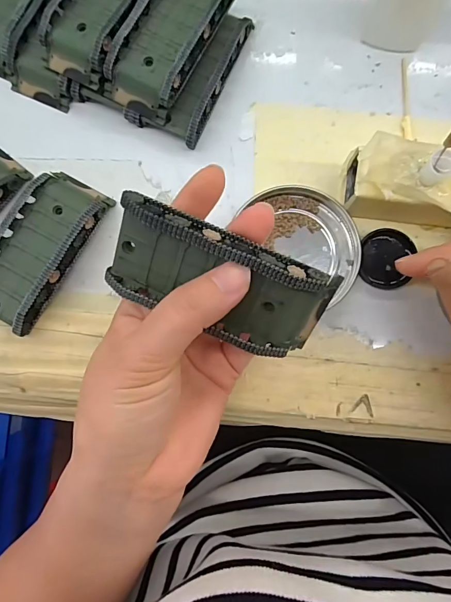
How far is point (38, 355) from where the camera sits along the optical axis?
0.228 m

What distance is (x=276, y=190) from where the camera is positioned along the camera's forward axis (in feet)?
0.801

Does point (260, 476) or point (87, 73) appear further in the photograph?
point (260, 476)

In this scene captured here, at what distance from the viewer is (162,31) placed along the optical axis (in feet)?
0.766

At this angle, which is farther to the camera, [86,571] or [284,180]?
[284,180]

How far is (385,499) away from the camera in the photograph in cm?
30.1

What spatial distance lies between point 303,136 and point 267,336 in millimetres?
147

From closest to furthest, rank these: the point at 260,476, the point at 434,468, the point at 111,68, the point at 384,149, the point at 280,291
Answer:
the point at 280,291
the point at 384,149
the point at 111,68
the point at 260,476
the point at 434,468

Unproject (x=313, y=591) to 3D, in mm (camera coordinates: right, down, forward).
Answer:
(40, 132, 176)

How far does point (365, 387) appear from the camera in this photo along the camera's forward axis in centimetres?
22.8

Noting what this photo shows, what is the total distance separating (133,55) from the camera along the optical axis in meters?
0.231

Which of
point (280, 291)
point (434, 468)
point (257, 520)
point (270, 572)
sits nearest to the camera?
point (280, 291)

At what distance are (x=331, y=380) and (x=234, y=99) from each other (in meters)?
0.190

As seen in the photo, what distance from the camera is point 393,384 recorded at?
0.228 meters

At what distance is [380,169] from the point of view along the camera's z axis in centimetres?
21.0

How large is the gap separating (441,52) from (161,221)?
23.8 centimetres

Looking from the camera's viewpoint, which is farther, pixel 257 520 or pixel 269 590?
pixel 257 520

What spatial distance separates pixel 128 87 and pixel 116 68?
0.039 ft

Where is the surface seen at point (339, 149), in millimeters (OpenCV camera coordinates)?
(73, -97, 246)

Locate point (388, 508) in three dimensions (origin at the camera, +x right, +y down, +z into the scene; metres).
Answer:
(0.123, 0.157, 0.291)

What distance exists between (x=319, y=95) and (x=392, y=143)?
0.239ft

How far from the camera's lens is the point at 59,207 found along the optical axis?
0.762 feet

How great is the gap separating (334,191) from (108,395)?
18.0 cm
